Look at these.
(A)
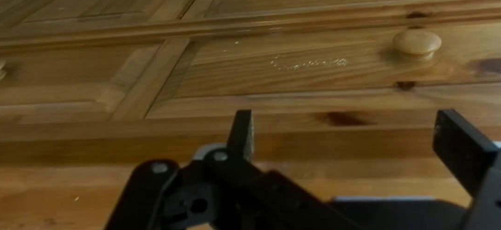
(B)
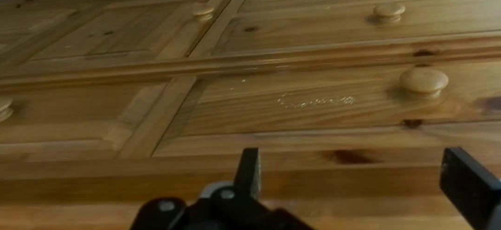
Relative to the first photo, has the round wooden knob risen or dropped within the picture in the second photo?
Dropped.
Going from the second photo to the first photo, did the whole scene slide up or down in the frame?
Up.
